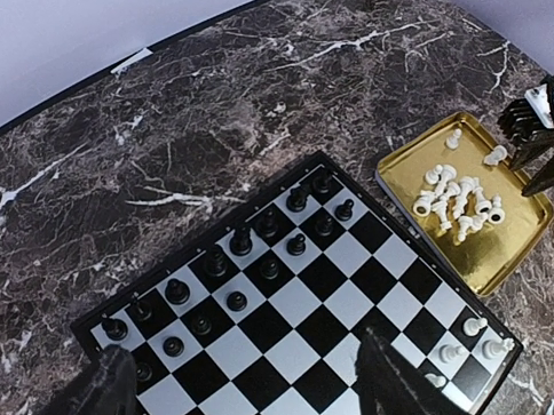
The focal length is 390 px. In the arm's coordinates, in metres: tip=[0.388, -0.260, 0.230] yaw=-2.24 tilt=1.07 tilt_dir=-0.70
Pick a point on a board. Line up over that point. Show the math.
Board: pixel (271, 364)
Spot straight below the gripper: (232, 392)
Gap right in the picture ≈ 0.030 m
Gap up in the picture ≈ 0.022 m
Picture right, in the arm's axes = (cos(yaw), sin(yaw)) = (cos(-2.24), sin(-2.24)) = (-0.620, -0.784)
Picture up, in the arm's axes = (-sin(yaw), cos(yaw)) = (0.784, -0.620)
Move = gap right × picture right + gap up × picture up = 0.030 × (-0.620, -0.784) + 0.022 × (0.784, -0.620) = (-0.001, -0.037) m
Target = tip + move = (0.388, -0.260) + (-0.001, -0.037) = (0.387, -0.297) m
Length of the move = √((-0.001)² + (-0.037)²) = 0.037 m
Already lined up (within 0.02 m)? 0.037 ≥ 0.02, so no
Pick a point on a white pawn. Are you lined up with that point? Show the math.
White pawn: pixel (451, 142)
Spot straight below the gripper: (232, 392)
Gap right in the picture ≈ 0.251 m
Gap up in the picture ≈ 0.241 m
Picture right, in the arm's axes = (cos(yaw), sin(yaw)) = (cos(-2.24), sin(-2.24)) = (-0.620, -0.784)
Picture up, in the arm's axes = (-sin(yaw), cos(yaw)) = (0.784, -0.620)
Move = gap right × picture right + gap up × picture up = 0.251 × (-0.620, -0.784) + 0.241 × (0.784, -0.620) = (0.033, -0.346) m
Target = tip + move = (0.388, -0.260) + (0.033, -0.346) = (0.421, -0.606) m
Length of the move = √(0.033² + (-0.346)²) = 0.348 m
Lined up (within 0.02 m)? 0.348 ≥ 0.02, so no
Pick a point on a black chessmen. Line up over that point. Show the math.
Black chessmen: pixel (240, 244)
Spot straight below the gripper: (232, 392)
Gap right in the picture ≈ 0.007 m
Gap up in the picture ≈ 0.117 m
Picture right, in the arm's axes = (cos(yaw), sin(yaw)) = (cos(-2.24), sin(-2.24)) = (-0.620, -0.784)
Picture up, in the arm's axes = (-sin(yaw), cos(yaw)) = (0.784, -0.620)
Move = gap right × picture right + gap up × picture up = 0.007 × (-0.620, -0.784) + 0.117 × (0.784, -0.620) = (0.087, -0.078) m
Target = tip + move = (0.388, -0.260) + (0.087, -0.078) = (0.475, -0.338) m
Length of the move = √(0.087² + (-0.078)²) = 0.117 m
Already lined up (within 0.02 m)? 0.117 ≥ 0.02, so no
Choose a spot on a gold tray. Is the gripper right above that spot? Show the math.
Gold tray: pixel (490, 253)
Spot straight below the gripper: (232, 392)
Gap right in the picture ≈ 0.261 m
Gap up in the picture ≈ 0.106 m
Picture right, in the arm's axes = (cos(yaw), sin(yaw)) = (cos(-2.24), sin(-2.24)) = (-0.620, -0.784)
Picture up, in the arm's axes = (-sin(yaw), cos(yaw)) = (0.784, -0.620)
Move = gap right × picture right + gap up × picture up = 0.261 × (-0.620, -0.784) + 0.106 × (0.784, -0.620) = (-0.079, -0.270) m
Target = tip + move = (0.388, -0.260) + (-0.079, -0.270) = (0.309, -0.530) m
Length of the move = √((-0.079)² + (-0.270)²) = 0.281 m
Lined up (within 0.02 m)? 0.281 ≥ 0.02, so no
